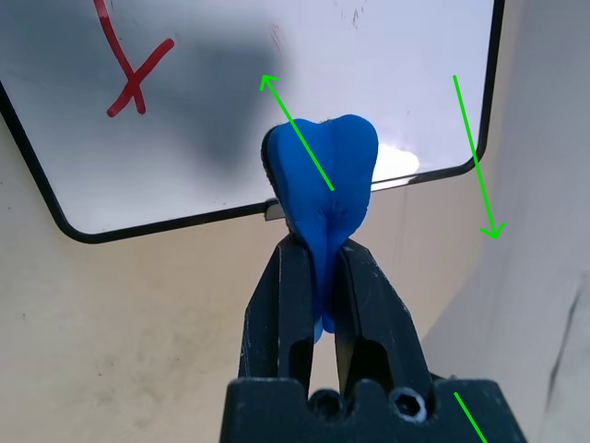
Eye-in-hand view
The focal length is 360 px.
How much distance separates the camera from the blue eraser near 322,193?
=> Depth: 10.7 centimetres.
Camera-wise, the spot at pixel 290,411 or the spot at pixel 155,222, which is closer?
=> The spot at pixel 290,411 is nearer the lens.
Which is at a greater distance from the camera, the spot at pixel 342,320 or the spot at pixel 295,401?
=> I think the spot at pixel 342,320.
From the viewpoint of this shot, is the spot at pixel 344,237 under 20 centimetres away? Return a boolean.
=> true
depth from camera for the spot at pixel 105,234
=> Estimated at 16.8 centimetres.
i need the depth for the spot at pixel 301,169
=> Somewhere near 10.5 centimetres.
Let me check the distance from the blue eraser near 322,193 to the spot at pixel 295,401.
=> Approximately 6.1 centimetres.
